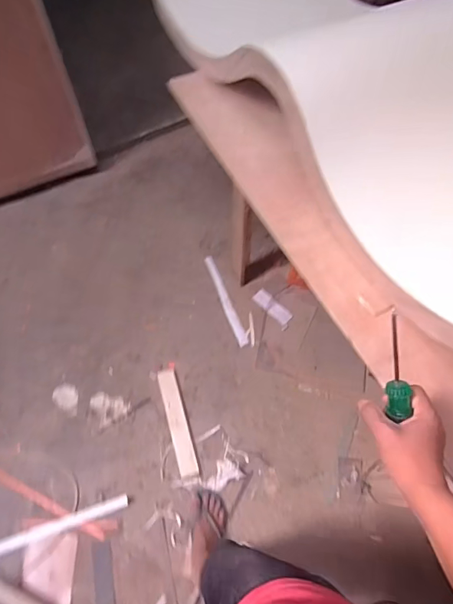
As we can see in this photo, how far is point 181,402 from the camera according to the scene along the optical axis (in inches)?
58.63

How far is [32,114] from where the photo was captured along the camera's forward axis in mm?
1653

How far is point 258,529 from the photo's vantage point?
1.288 m

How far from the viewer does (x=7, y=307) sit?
5.405 feet

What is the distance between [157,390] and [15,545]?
62.9 centimetres

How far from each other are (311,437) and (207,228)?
1001 millimetres

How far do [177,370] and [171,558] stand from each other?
0.605 m

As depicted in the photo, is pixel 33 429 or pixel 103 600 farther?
pixel 33 429

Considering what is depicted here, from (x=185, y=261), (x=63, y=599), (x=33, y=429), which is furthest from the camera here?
(x=185, y=261)

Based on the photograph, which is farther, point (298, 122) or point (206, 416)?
point (206, 416)

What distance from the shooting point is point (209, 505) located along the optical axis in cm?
130.1

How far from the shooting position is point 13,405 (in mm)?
1476

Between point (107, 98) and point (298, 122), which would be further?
point (107, 98)

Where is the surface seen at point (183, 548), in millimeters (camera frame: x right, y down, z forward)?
(-133, 755, 1254)

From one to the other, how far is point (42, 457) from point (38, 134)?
1292 mm

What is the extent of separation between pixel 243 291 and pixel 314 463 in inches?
28.31

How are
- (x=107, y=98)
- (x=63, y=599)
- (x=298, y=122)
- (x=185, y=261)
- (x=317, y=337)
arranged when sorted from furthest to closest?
1. (x=107, y=98)
2. (x=185, y=261)
3. (x=317, y=337)
4. (x=63, y=599)
5. (x=298, y=122)

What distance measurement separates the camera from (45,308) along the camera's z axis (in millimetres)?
1656

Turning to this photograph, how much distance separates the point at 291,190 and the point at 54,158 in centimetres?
140.7

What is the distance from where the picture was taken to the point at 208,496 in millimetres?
1317

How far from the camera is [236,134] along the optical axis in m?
0.928

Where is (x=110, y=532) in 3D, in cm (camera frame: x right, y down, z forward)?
(-36.3, 71.9, 127.5)

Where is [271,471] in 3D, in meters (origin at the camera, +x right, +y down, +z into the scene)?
(0.149, 0.568, 1.370)
